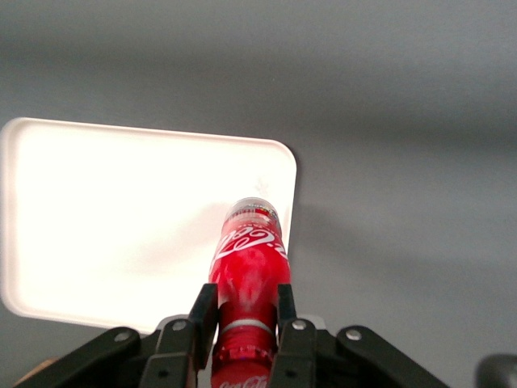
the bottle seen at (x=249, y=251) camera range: 6.8 inches
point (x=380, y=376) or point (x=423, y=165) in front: point (x=380, y=376)
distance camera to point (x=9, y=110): 15.8 inches
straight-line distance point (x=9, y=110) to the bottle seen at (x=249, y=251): 16.5 inches
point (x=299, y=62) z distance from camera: 14.6 inches
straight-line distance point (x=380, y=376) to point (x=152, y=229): 14.3 inches
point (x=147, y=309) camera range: 16.4 inches
